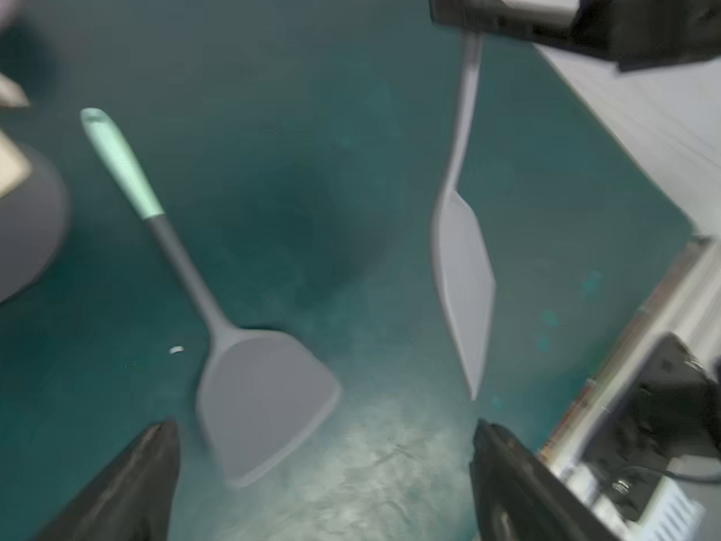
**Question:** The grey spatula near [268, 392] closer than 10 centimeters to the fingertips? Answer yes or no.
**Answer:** No

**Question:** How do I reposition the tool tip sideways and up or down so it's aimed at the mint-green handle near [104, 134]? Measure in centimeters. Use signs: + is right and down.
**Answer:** [-19.3, -0.5]

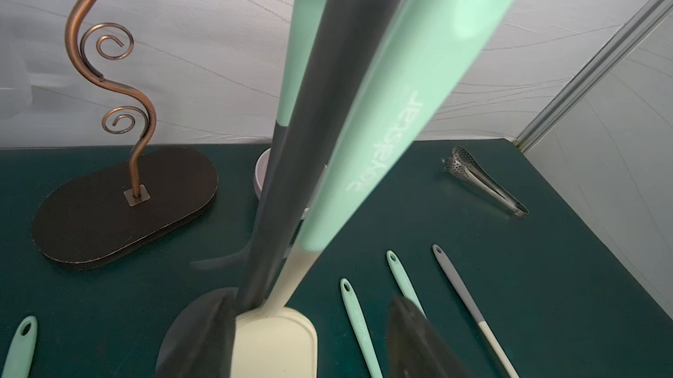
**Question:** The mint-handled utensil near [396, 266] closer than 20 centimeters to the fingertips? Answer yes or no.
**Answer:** No

